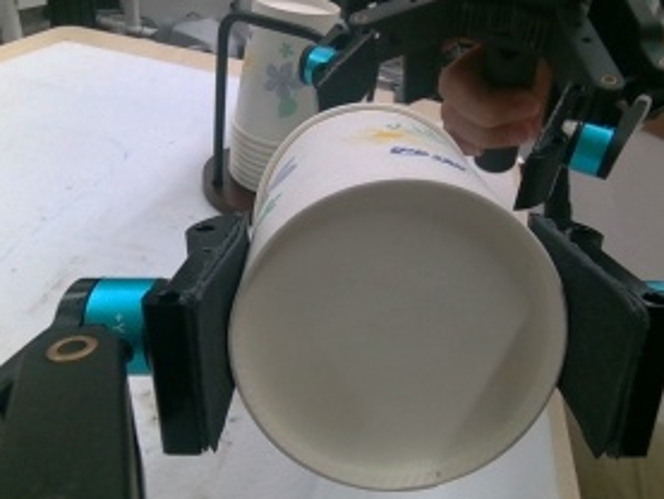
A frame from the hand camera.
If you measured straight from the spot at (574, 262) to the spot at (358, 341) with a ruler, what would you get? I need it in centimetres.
They're about 3.9 centimetres apart.
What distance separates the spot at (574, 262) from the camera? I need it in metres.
Its depth is about 0.087 metres.
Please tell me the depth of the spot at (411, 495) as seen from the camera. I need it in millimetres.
Roughly 213 millimetres from the viewpoint.
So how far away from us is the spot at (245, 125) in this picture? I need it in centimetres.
Depth: 34.1 centimetres.
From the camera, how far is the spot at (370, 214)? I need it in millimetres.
Somewhere near 80 millimetres.
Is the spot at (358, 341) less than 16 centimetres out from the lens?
yes
